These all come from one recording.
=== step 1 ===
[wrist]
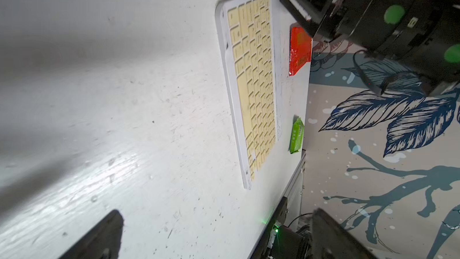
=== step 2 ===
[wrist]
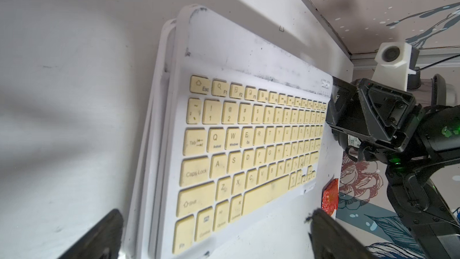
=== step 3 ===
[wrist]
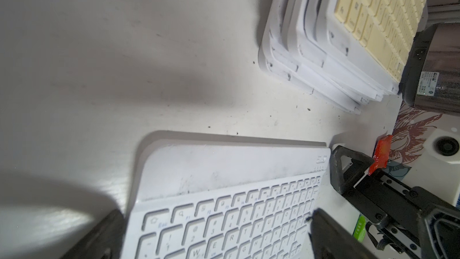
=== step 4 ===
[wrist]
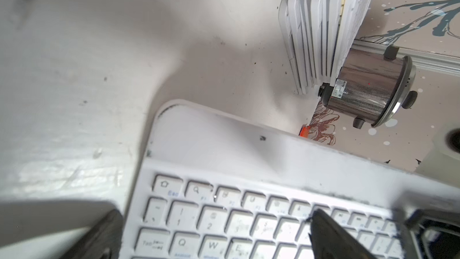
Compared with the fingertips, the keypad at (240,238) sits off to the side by 14 mm right.
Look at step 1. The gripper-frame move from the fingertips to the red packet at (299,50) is 162 mm right, 9 mm up and 319 mm forward.
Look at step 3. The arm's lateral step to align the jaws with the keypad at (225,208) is 6 mm right.
